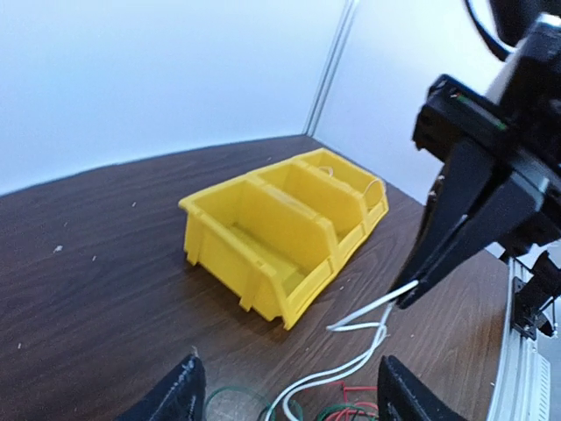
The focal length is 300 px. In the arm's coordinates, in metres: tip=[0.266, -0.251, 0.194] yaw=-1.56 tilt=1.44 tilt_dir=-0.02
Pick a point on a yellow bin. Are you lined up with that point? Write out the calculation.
Yellow bin: at (275, 231)
Where the gripper would land if lowered vertically: below the image
Offset right in the image ≈ 0.013 m
Offset up in the image ≈ 0.279 m
Image right, in the arm's axes = (cos(yaw), sin(yaw)) = (cos(-1.56), sin(-1.56)) = (0.011, -1.000)
Image up, in the arm's axes = (-sin(yaw), cos(yaw)) = (1.000, 0.011)
Move = offset right × image right + offset up × image up = 0.013 × (0.011, -1.000) + 0.279 × (1.000, 0.011) = (0.279, -0.010) m
Target = tip + move = (0.266, -0.251) + (0.279, -0.010) = (0.545, -0.261) m
Distance to move = √(0.279² + (-0.010)²) = 0.279 m
Lined up (within 0.02 m)? 0.279 ≥ 0.02, so no
